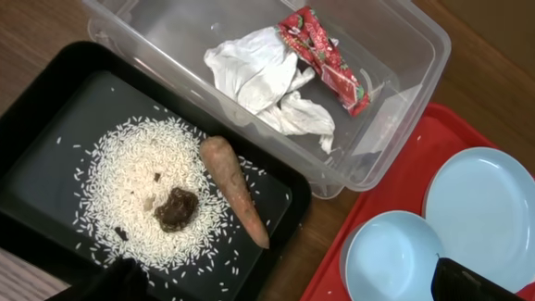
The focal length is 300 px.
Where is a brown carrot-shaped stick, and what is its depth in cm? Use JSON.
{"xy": [234, 189], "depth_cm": 29.7}
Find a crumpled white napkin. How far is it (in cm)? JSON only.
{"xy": [261, 83], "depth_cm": 32.7}
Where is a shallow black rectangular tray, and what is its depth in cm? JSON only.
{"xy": [33, 185], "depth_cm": 28.0}
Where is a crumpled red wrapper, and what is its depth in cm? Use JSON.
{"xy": [329, 56], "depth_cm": 33.9}
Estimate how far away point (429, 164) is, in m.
0.383
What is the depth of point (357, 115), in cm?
36.5
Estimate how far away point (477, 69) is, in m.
0.425
